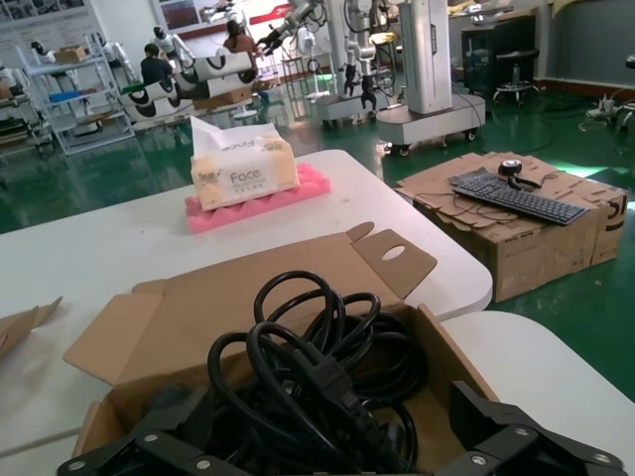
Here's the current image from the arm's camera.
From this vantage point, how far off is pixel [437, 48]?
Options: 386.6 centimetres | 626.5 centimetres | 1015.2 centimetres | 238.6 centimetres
238.6 centimetres
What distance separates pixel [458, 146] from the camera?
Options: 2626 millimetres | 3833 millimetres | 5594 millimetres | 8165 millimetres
2626 millimetres
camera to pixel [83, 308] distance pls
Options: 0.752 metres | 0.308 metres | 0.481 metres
0.481 metres
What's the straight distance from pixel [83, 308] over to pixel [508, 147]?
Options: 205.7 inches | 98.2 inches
98.2 inches
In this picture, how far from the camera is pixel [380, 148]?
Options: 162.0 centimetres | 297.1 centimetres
297.1 centimetres
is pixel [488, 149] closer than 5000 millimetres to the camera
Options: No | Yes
Yes
